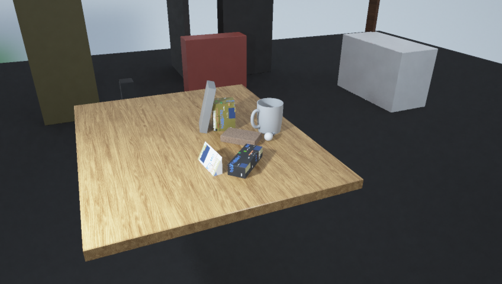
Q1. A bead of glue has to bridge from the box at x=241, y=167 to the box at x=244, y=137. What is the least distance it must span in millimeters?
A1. 42 mm

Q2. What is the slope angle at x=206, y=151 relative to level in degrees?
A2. 63 deg

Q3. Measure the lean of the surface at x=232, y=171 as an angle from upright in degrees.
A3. 0 deg

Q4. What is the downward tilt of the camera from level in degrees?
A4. 27 deg

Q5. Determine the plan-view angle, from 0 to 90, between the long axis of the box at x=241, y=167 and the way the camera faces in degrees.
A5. 21 deg

